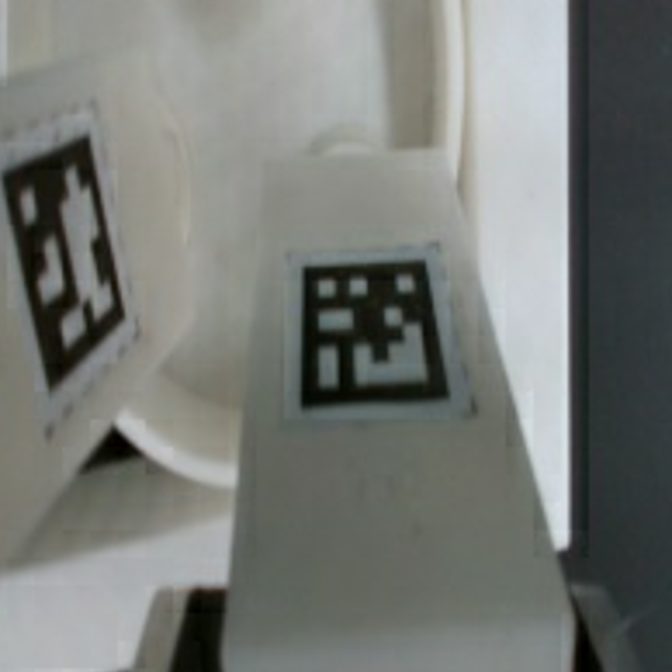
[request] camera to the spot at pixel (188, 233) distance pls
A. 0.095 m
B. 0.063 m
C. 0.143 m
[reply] C
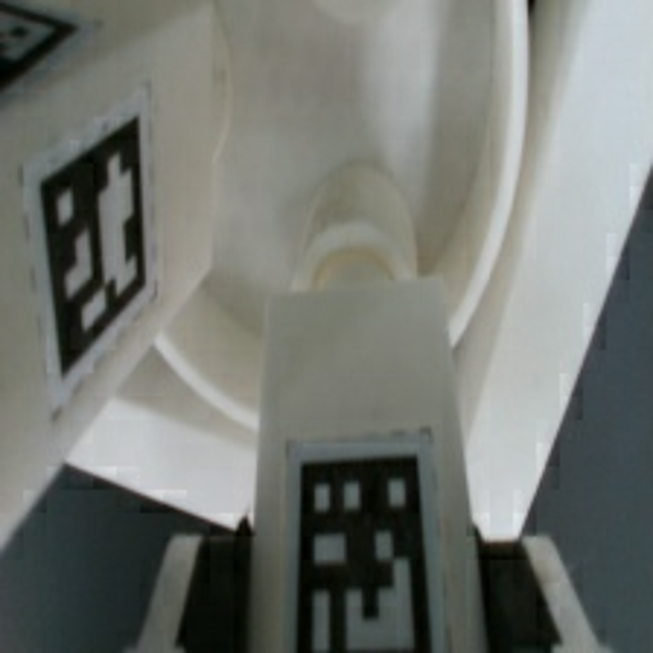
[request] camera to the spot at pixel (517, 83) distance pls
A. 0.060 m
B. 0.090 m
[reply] B
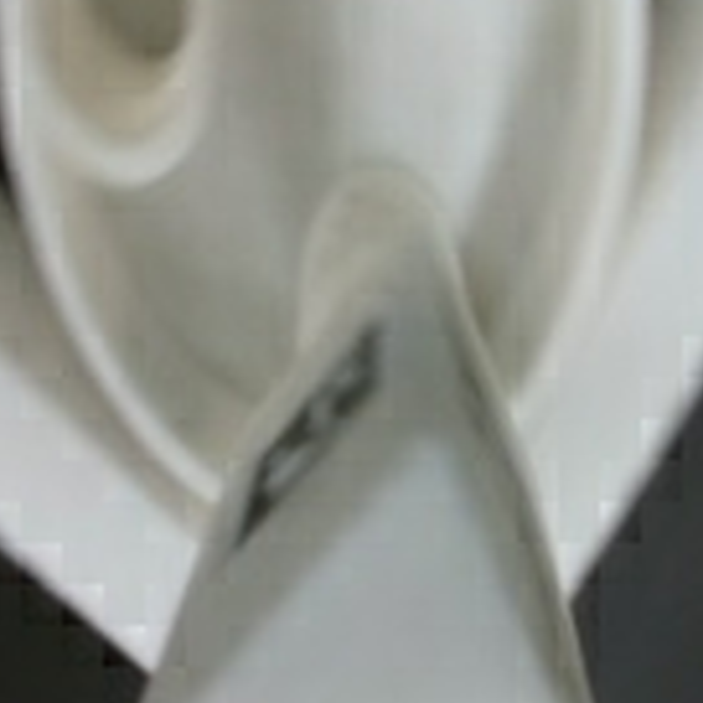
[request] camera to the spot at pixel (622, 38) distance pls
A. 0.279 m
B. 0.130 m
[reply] B
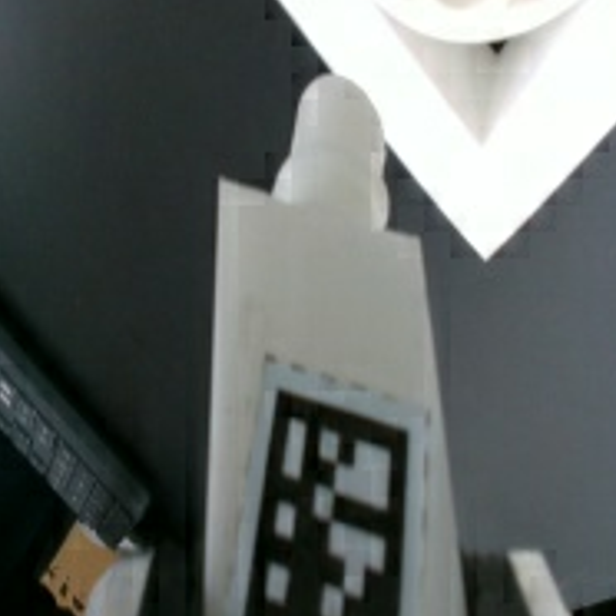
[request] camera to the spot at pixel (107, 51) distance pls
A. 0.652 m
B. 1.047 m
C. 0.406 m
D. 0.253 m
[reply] D
